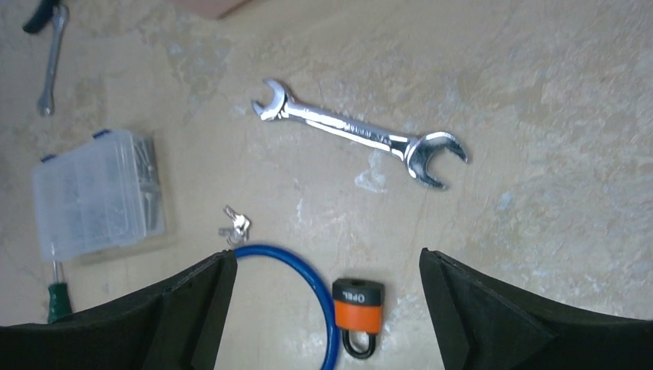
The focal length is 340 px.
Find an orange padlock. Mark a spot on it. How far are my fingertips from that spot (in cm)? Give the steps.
Where the fingertips would meet: pixel (328, 249), depth ≈ 14.8 cm
Orange padlock: pixel (359, 293), depth ≈ 29.1 cm
Forward = object depth − fingertip depth = 29.1 − 14.8 = 14.3 cm
Right of the fingertips ≈ 2.5 cm
Down from the fingertips ≈ 6.4 cm
Distance = √(forward² + right² + down²) = √(14.3² + 2.5² + 6.4²) = 15.9 cm
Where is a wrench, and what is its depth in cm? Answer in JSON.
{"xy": [413, 149], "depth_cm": 29.0}
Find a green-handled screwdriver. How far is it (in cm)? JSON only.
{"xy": [55, 289], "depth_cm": 49.0}
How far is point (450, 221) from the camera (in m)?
0.28
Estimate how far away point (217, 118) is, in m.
0.39
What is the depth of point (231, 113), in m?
0.38
